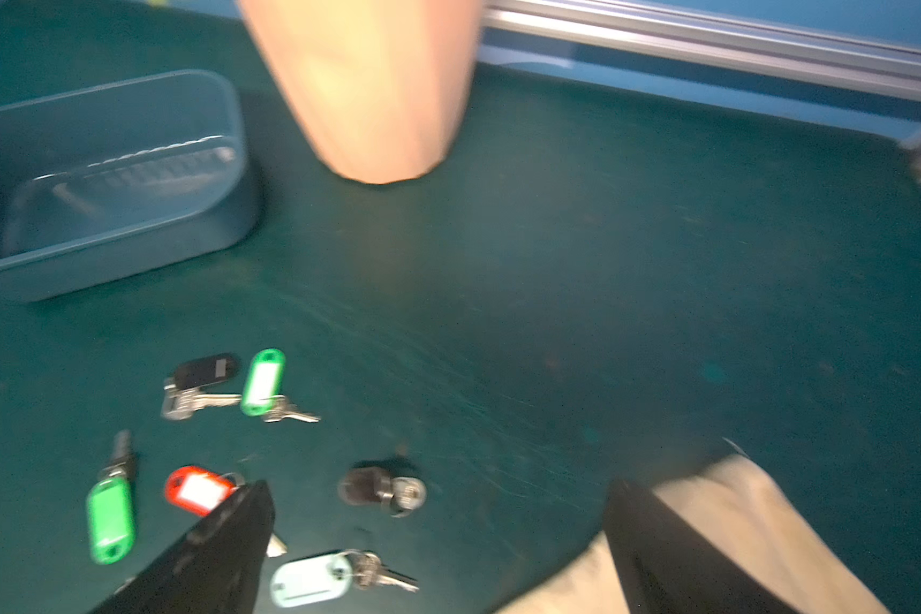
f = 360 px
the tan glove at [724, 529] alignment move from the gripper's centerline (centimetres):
right 19.5; down 14.4
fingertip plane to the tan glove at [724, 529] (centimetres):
9.6
